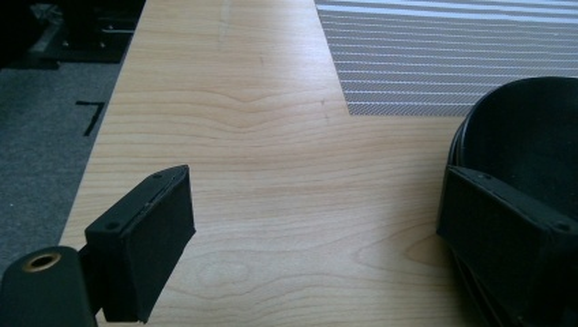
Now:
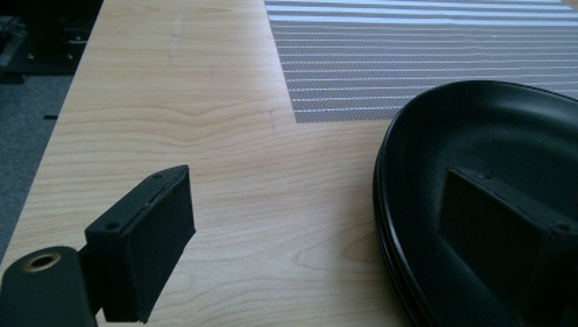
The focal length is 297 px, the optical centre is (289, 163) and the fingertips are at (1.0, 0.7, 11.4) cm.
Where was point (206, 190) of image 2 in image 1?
[260, 178]
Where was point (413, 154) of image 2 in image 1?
[486, 153]
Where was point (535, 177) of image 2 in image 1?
out of view
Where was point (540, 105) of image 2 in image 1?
out of view
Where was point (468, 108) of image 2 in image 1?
[543, 106]
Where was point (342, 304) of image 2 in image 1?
[407, 307]
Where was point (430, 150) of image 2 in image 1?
[502, 150]
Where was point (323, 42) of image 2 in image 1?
[374, 34]
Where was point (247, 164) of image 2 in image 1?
[301, 154]
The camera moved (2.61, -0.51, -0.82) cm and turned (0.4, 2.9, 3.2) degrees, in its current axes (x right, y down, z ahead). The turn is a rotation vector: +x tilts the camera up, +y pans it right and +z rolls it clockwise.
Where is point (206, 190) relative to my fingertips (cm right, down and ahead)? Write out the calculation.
Match in image 1: (260, 178)
Lens distortion: small
Corrected for the turn = (260, 178) rotated by (-0.4, -2.9, -3.2) degrees = (246, 182)
Shift in x = 246 - 206 = 40 px
Pixels from centre = 246 - 289 = -43 px
Depth = (focal length * move right - pixels from centre * move ahead) / shift = (297 * 2.61 - (-43) * (-0.82)) / 40 = (775.17 - 35.26) / 40 = 739.91 / 40 = 18.5 cm
Right of the camera = (x - centre x) * depth / focal length = (206 - 289) * 18.5 / 297 = -5.2 cm
Down from the camera = (y - centre y) * depth / focal length = (190 - 163) * 18.5 / 297 = 1.7 cm
From the fingertips = (right, down, depth) - fingertips = (-5.2, 1.7, 18.5) - (1.0, 0.7, 11.4) = (-6.2, 1.0, 7.1) cm
Between the fingers? no
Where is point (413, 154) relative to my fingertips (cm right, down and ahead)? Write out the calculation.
Match in image 1: (486, 153)
Lens distortion: small
Corrected for the turn = (486, 153) rotated by (-0.4, -2.9, -3.2) degrees = (464, 145)
Shift in x = 464 - 413 = 51 px
Pixels from centre = 464 - 289 = 175 px
Depth = (focal length * move right - pixels from centre * move ahead) / shift = (297 * 2.61 - 175 * (-0.82)) / 51 = (775.17 - (-143.5)) / 51 = 918.67 / 51 = 18.0 cm
Right of the camera = (x - centre x) * depth / focal length = (413 - 289) * 18.0 / 297 = 7.5 cm
Down from the camera = (y - centre y) * depth / focal length = (154 - 163) * 18.0 / 297 = -0.5 cm
From the fingertips = (right, down, depth) - fingertips = (7.5, -0.5, 18.0) - (1.0, 0.7, 11.4) = (6.5, -1.2, 6.6) cm
Between the fingers? no
